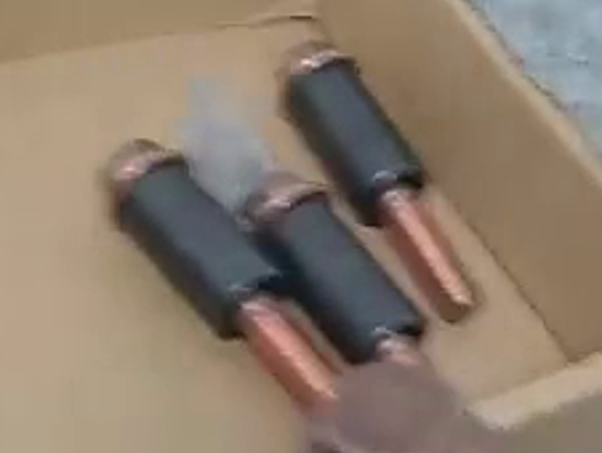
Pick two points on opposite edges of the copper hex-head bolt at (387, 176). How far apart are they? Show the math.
Real span: about 1.7 cm
Edge pixels: (350, 202), (417, 157)
Span in pixels = sqrt((417 - 350)^2 + (202 - 157)^2) = 81 px
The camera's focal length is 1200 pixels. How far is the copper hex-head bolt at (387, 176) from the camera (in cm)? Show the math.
Distance = focal length * real span / span in pixels = 1200 * 1.7 / 81 = 25.2 cm
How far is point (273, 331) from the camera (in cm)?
22.8
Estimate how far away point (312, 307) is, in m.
0.236
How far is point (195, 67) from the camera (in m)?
0.288
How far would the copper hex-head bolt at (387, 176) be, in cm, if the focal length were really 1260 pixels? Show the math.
Distance = focal length * real span / span in pixels = 1260 * 1.7 / 81 = 26.4 cm
